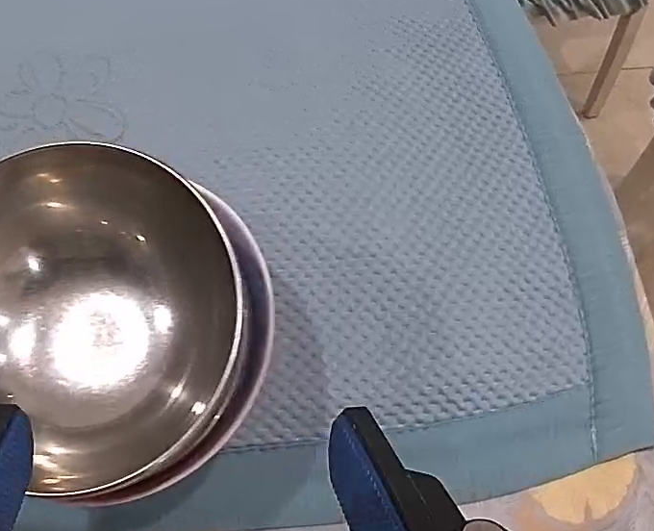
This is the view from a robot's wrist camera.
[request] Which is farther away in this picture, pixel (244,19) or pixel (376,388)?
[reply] pixel (244,19)
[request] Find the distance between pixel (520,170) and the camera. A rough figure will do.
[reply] 29 centimeters
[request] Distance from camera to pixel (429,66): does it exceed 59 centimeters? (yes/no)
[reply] no
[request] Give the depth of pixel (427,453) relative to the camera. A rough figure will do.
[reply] 24 centimeters
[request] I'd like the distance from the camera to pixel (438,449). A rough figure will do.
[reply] 24 centimeters
